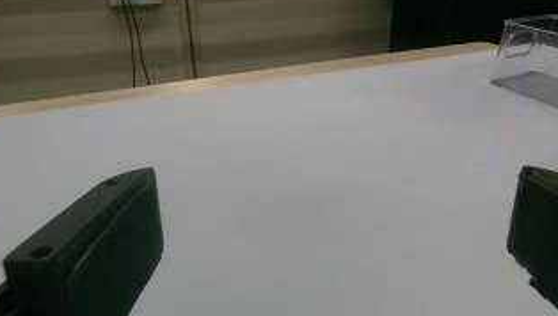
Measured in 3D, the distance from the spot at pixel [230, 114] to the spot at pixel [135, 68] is 118.1 cm.
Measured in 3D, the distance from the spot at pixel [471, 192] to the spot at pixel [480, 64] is 32.1 cm.
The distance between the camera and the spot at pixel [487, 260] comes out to 21.3 cm.
